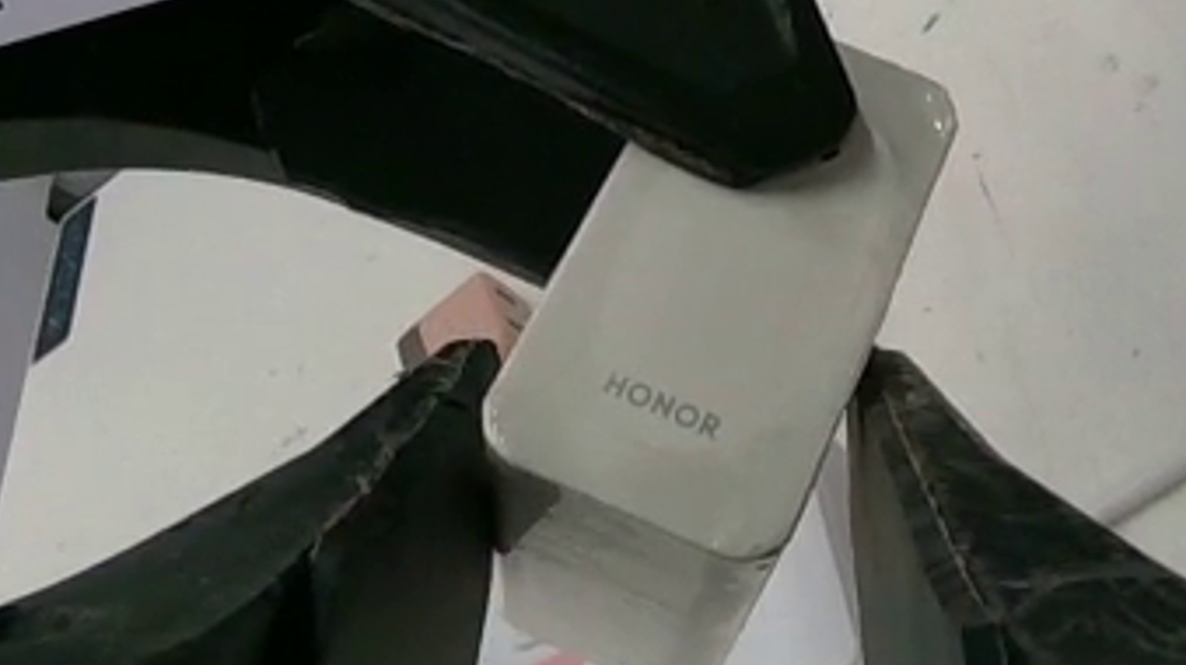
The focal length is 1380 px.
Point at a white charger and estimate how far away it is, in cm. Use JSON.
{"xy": [666, 404], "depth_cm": 11.7}
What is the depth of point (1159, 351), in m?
0.36
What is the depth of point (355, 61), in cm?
19.1
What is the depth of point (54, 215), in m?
0.88
